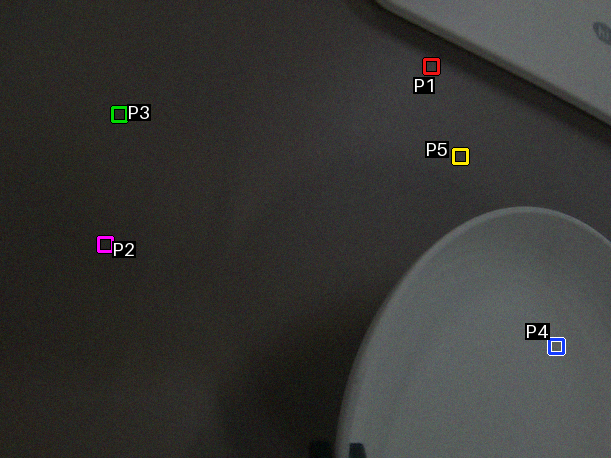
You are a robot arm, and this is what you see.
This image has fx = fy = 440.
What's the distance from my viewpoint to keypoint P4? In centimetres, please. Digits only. 21
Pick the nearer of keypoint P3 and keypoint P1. keypoint P3
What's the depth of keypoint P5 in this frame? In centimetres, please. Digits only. 24
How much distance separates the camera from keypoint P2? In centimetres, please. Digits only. 17
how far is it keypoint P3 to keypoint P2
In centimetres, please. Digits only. 6
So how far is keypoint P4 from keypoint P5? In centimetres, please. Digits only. 11
